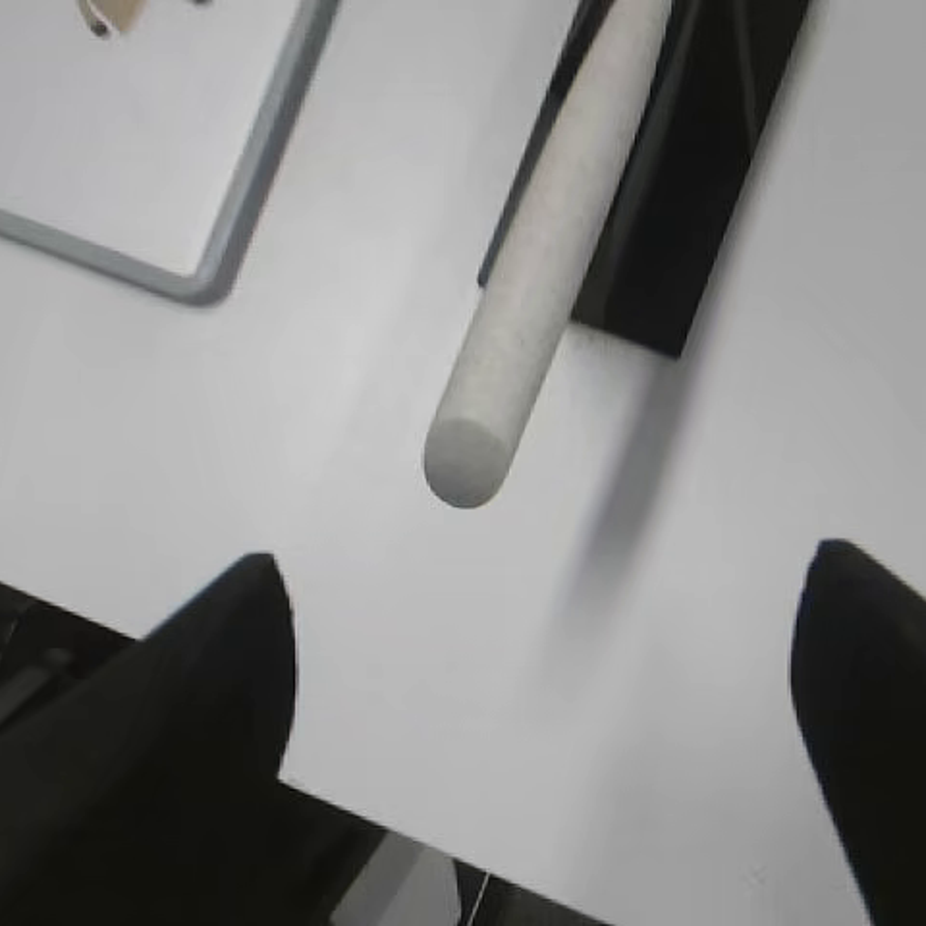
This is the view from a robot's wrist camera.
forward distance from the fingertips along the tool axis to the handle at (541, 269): 8.9 cm
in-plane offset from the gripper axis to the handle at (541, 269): right 0.1 cm; up 2.3 cm
